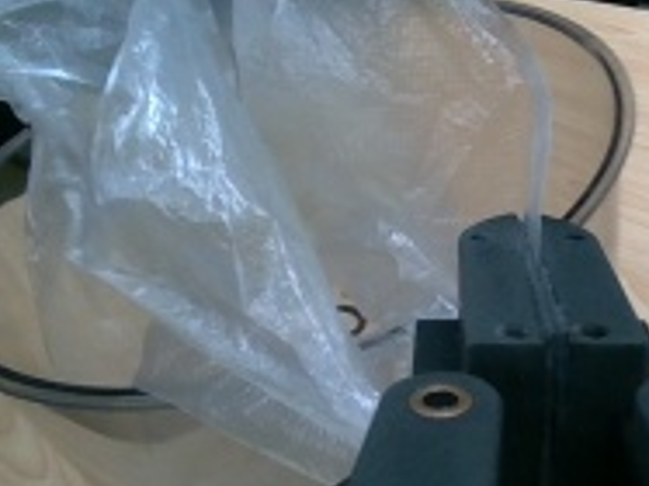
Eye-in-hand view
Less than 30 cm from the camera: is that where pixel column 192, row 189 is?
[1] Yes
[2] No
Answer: 1
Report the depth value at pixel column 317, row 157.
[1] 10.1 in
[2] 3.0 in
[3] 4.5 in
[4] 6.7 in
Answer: 4
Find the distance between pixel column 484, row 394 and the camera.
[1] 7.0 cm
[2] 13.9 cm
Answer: 1
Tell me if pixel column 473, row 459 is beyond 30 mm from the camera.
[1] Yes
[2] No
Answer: 1
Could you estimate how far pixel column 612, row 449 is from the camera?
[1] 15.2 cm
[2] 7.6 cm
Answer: 2
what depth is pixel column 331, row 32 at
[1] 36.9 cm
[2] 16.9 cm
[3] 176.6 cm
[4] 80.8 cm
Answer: 2
